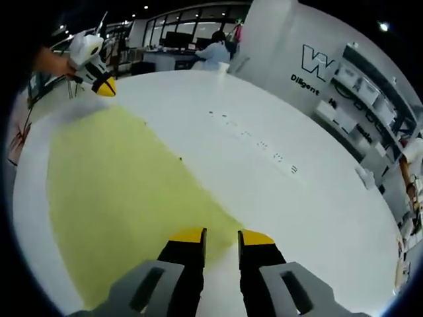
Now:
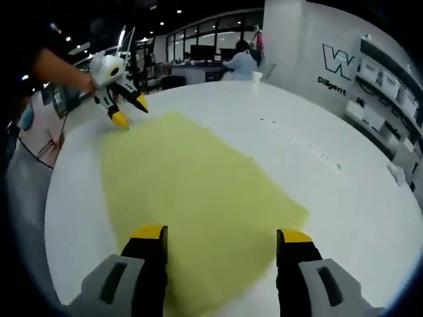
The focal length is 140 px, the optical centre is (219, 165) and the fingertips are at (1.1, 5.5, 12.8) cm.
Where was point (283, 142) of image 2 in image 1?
[230, 140]
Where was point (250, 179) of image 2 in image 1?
[173, 183]
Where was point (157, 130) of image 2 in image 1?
[101, 124]
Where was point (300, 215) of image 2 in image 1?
[224, 222]
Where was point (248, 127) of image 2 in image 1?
[192, 121]
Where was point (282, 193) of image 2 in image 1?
[209, 200]
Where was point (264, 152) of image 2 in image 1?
[202, 150]
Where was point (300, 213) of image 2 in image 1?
[225, 220]
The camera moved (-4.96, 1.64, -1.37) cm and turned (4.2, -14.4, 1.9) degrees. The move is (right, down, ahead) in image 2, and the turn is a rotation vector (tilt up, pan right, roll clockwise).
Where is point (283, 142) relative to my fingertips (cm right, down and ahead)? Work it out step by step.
Match in image 1: (230, 140)
Lens distortion: too large to triangulate
Estimated depth ~ 27.2 cm
Right of the camera ~ 13.6 cm
Down from the camera ~ -4.7 cm
From the fingertips = (right, down, depth) - fingertips = (13.6, -4.7, 27.2) - (1.1, 5.5, 12.8) = (12.5, -10.2, 14.4) cm
If I closed now, would that point be between the fingertips? no
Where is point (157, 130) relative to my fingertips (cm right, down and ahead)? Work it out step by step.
Match in image 1: (101, 124)
Lens distortion: too large to triangulate
Estimated depth ~ 27.2 cm
Right of the camera ~ -13.2 cm
Down from the camera ~ -7.4 cm
From the fingertips = (right, down, depth) - fingertips = (-13.2, -7.4, 27.2) - (1.1, 5.5, 12.8) = (-14.3, -12.9, 14.4) cm
If I closed now, would that point be between the fingertips? no
